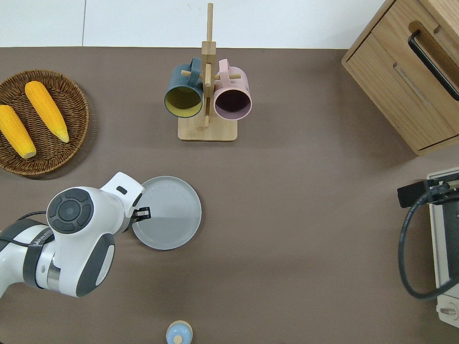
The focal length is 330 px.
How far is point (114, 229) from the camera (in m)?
0.61
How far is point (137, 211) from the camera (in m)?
0.75
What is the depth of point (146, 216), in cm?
75.9
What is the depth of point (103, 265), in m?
0.54
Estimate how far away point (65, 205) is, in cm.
49.7
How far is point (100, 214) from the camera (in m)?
0.52
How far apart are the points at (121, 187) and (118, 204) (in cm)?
4.7
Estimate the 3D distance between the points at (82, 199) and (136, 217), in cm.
24.1
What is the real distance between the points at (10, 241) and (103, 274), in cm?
15.1
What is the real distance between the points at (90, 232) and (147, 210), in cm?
25.4
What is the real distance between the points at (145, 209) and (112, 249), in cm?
19.8
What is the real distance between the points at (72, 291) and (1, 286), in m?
0.10
